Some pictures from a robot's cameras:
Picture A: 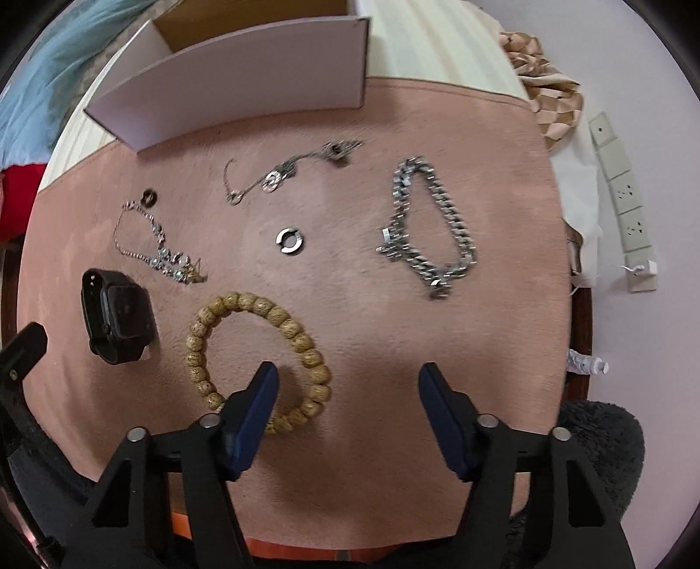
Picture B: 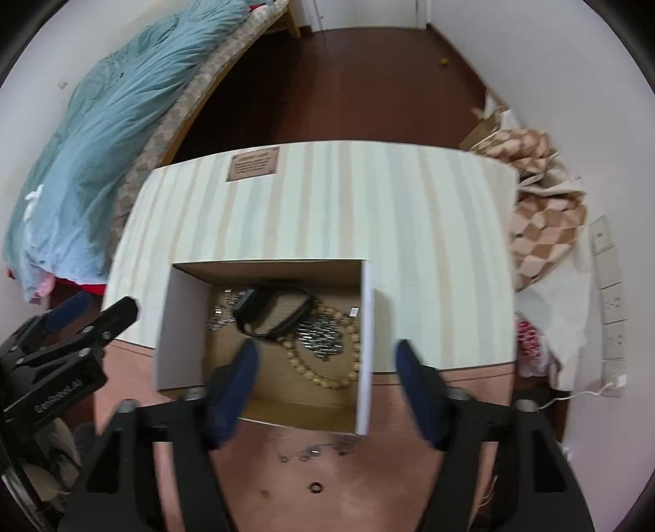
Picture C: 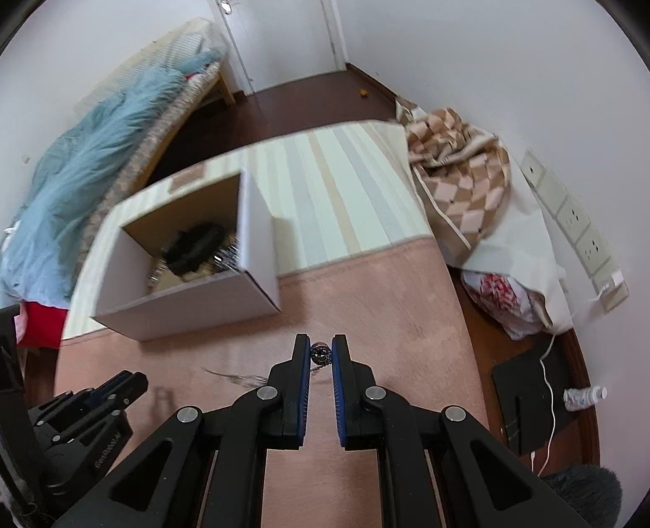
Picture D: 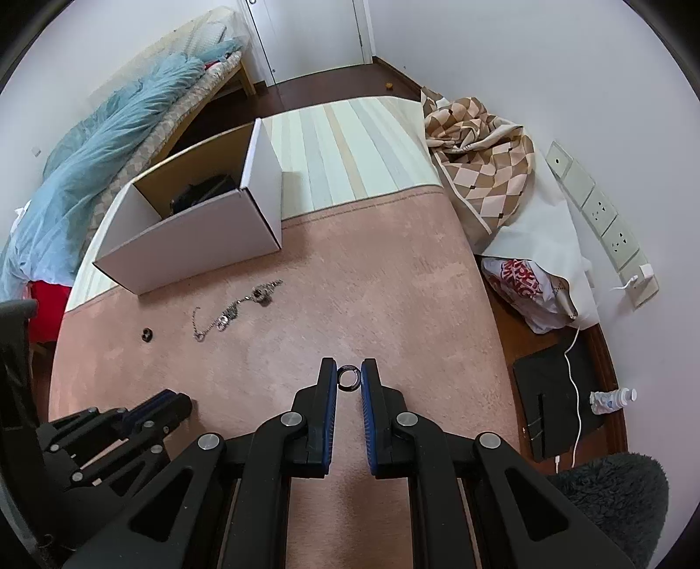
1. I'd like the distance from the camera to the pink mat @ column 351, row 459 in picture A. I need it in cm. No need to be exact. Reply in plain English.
I'd estimate 13cm.
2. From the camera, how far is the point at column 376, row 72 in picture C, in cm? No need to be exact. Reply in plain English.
It's 135cm away.
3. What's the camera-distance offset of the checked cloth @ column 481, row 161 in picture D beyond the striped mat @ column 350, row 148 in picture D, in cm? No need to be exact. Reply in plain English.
Around 31cm deeper.
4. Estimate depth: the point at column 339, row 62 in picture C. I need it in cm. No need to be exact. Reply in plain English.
That's 180cm.
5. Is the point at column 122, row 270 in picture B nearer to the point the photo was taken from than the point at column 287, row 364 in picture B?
no
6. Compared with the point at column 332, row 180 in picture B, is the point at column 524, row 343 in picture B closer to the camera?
no
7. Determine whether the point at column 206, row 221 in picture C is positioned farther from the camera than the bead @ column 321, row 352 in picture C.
yes
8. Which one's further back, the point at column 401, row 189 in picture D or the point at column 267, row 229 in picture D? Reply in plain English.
The point at column 401, row 189 in picture D is further.
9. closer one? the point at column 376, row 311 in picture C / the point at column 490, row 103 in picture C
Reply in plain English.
The point at column 376, row 311 in picture C, by the look of it.
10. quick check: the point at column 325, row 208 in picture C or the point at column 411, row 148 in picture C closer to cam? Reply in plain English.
Going with the point at column 325, row 208 in picture C.
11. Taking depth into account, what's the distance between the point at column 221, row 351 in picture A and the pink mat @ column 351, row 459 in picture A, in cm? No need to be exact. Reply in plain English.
Best guess: 9cm.
